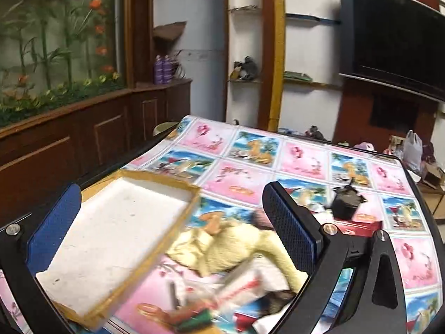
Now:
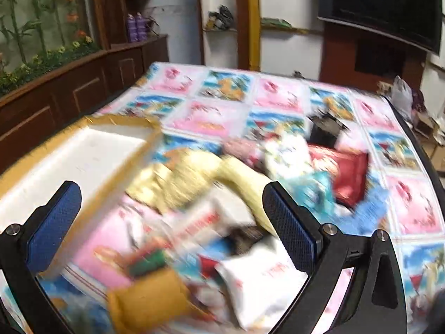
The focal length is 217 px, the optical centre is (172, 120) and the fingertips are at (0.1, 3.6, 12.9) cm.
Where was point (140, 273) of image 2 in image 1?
[185, 328]
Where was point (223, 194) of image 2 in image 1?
[264, 265]
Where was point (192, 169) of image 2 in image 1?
[235, 240]
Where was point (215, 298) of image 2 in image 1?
out of view
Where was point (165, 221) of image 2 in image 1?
[207, 284]
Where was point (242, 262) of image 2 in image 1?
[273, 318]
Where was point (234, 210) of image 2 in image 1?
[274, 279]
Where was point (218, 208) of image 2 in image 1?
[260, 277]
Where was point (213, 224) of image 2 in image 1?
[254, 289]
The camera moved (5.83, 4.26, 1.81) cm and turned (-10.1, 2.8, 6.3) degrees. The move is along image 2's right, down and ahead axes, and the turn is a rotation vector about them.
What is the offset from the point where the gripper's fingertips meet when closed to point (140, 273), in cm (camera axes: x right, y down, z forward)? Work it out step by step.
Match in image 1: (185, 328)
Lens distortion: too large to triangulate
Depth by eye: about 16.7 cm
Right of the camera: about -3.0 cm
Down from the camera: about 14.4 cm
Offset = (right, down, depth) - fingertips = (-3.0, 14.4, 16.7) - (0.1, 3.6, 12.9) = (-3.1, 10.8, 3.8) cm
Between the fingers? no
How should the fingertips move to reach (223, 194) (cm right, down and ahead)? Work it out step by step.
Match in image 1: (264, 265)
Lens distortion: too large to triangulate
Depth by eye: about 19.7 cm
Right of the camera: about 5.0 cm
Down from the camera: about 7.2 cm
Offset = (right, down, depth) - fingertips = (5.0, 7.2, 19.7) - (0.1, 3.6, 12.9) = (4.9, 3.6, 6.8) cm
Between the fingers? no
